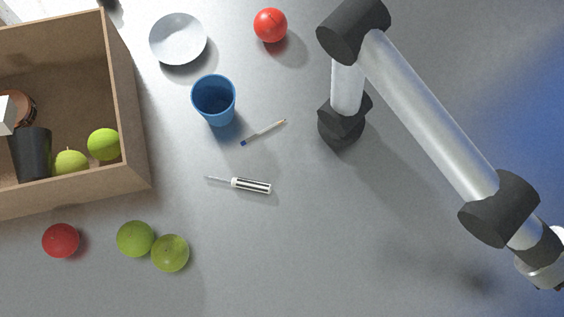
the cup near <31, 153> depth estimate (centimetres) = 93.4
dist the pencil near <261, 133> to the screwdriver near <247, 184> (centimetres) = 11.1
camera range to the point at <208, 23> (centimetres) = 112.7
camera depth of the bowl near <177, 38> (centimetres) = 111.4
how much farther the pencil near <261, 133> is than the point at <399, 99> (centimetres) = 35.9
dist the cup near <31, 153> to the point at <89, 68> (centimetres) = 24.4
the point at <139, 135> depth (centimetres) = 101.7
